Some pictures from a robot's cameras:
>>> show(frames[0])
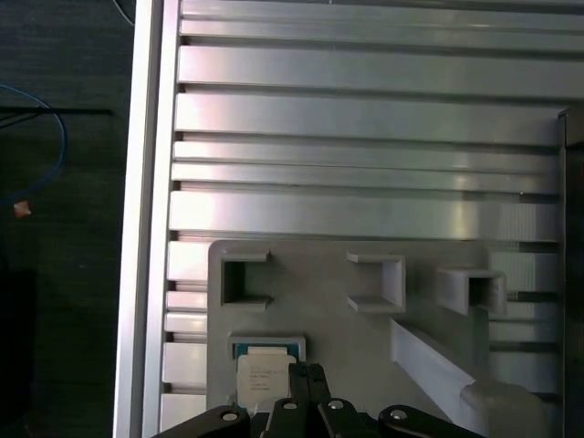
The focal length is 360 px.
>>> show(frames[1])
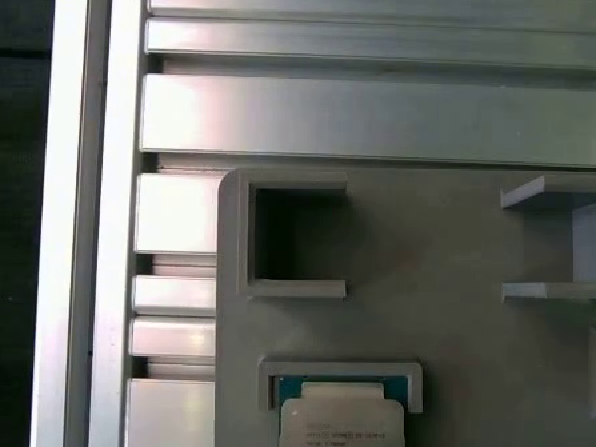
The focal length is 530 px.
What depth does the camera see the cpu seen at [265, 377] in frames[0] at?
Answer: 10.2 inches
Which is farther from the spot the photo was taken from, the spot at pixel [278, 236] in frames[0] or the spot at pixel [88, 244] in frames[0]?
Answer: the spot at pixel [88, 244] in frames[0]
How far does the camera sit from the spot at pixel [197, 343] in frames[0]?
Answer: 11.1 inches
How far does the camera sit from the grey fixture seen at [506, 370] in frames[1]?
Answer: 7.5 inches
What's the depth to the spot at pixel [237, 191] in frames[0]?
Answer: 11.4 inches
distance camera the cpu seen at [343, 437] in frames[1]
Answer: 6.9 inches
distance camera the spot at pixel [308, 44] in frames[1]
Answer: 8.4 inches
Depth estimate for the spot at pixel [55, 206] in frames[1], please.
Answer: 8.3 inches
